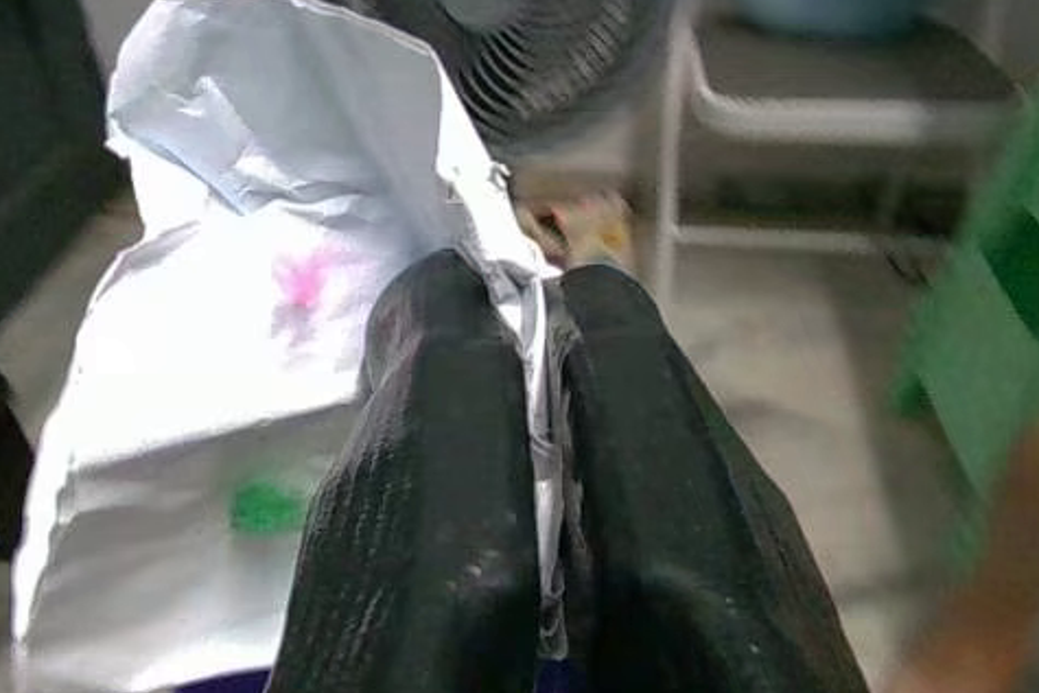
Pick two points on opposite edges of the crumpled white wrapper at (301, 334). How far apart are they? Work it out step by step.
Actual size ≈ 8.1 cm
Endpoints: (233, 674), (365, 20)
Size in pixels = √((365 - 233)² + (674 - 20)²) = 667 px
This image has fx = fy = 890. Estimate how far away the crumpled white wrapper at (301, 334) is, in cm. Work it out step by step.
Distance = focal length × actual size / size in pixels = 890 × 8.1 / 667 = 10.8 cm
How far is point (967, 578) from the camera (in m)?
0.820
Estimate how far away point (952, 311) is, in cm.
100.4
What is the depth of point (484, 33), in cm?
60.1
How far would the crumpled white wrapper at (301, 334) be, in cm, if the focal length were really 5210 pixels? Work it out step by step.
Distance = focal length × actual size / size in pixels = 5210 × 8.1 / 667 = 63.3 cm
